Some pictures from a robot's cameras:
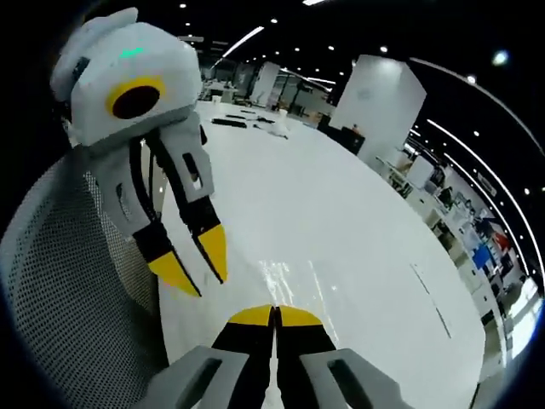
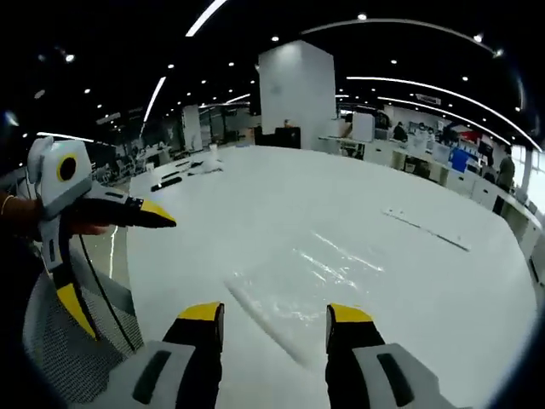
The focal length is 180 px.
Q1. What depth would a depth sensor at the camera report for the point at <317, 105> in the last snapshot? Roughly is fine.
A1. 232 centimeters.

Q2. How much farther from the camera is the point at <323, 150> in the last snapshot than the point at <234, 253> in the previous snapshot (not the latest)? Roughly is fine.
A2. 239 centimeters.

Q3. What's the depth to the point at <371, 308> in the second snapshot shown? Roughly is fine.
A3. 20 centimeters.

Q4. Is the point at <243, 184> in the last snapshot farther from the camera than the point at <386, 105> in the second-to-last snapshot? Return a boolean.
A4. False

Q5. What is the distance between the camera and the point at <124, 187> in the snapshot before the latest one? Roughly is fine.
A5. 8 centimeters.

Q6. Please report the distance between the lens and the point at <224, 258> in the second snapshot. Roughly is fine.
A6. 32 centimeters.

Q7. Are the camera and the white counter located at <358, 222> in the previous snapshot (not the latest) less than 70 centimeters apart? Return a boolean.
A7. True

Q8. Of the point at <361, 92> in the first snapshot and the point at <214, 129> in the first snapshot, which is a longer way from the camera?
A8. The point at <361, 92> in the first snapshot.

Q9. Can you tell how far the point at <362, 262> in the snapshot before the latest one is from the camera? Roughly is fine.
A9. 33 centimeters.

